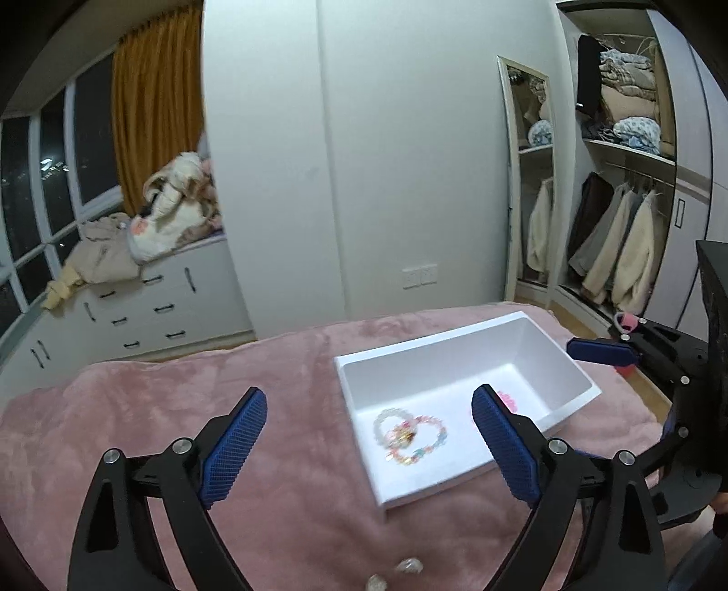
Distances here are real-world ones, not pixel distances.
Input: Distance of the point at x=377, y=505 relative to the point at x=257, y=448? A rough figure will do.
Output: 18 centimetres.
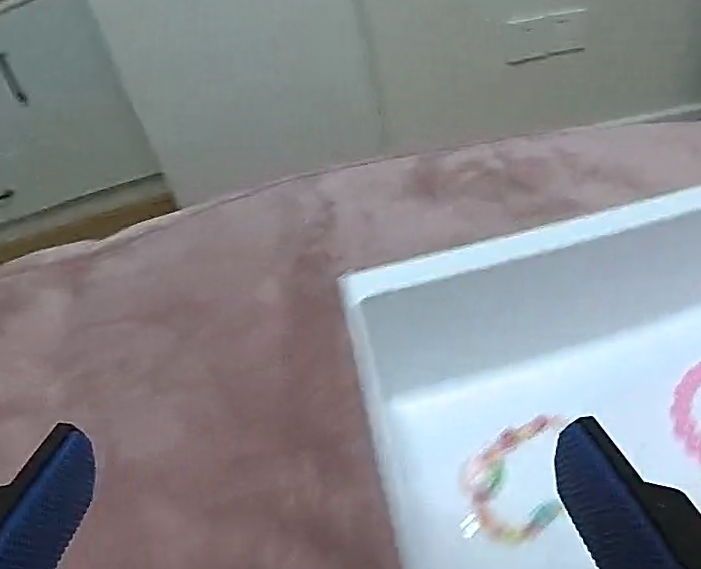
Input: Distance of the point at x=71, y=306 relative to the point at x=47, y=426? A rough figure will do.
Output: 11 centimetres.
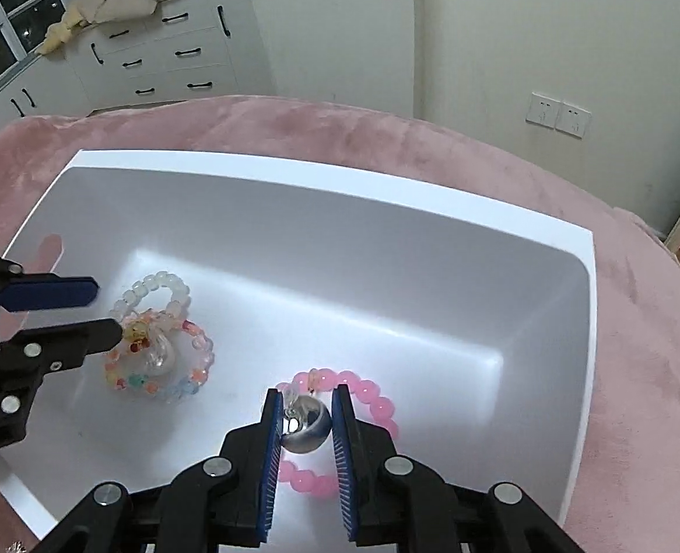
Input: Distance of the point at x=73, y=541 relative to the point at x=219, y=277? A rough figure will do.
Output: 20 centimetres.
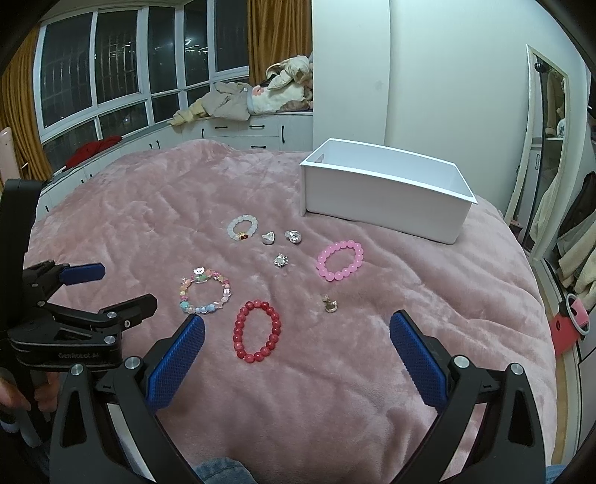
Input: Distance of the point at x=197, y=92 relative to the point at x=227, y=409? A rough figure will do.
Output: 306 centimetres.
